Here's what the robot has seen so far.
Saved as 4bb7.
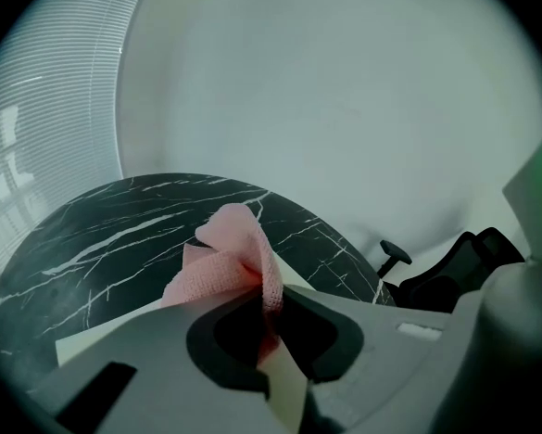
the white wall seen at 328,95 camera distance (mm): 417
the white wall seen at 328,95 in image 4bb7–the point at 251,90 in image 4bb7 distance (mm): 330
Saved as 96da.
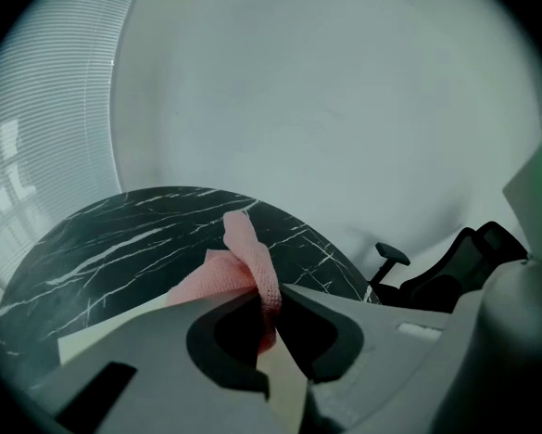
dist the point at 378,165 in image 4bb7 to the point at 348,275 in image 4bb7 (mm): 507
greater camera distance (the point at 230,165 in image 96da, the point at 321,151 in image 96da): point at 230,165 in image 96da
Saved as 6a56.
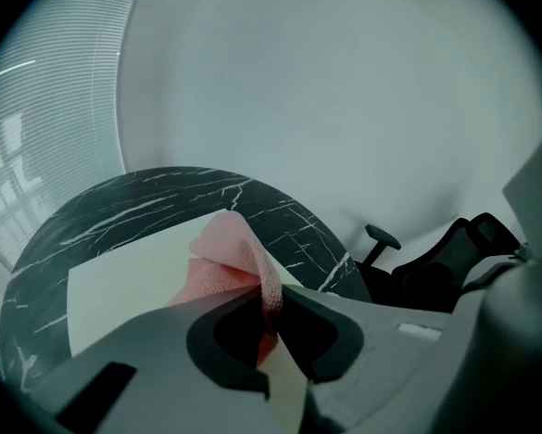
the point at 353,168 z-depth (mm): 552
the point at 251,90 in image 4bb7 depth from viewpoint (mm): 486
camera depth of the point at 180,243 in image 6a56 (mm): 152
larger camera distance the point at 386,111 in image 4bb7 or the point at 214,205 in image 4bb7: point at 386,111 in image 4bb7
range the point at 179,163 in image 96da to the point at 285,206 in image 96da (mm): 722
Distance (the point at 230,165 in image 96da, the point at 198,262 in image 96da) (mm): 572
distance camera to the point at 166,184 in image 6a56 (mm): 343
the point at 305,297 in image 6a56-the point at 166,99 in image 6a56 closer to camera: point at 305,297 in image 6a56
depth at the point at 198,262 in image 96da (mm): 217
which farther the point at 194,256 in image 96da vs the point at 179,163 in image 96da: point at 179,163 in image 96da
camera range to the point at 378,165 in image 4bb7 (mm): 478
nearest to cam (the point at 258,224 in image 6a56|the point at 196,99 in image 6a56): point at 258,224 in image 6a56
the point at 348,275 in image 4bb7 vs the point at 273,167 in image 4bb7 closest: point at 348,275 in image 4bb7
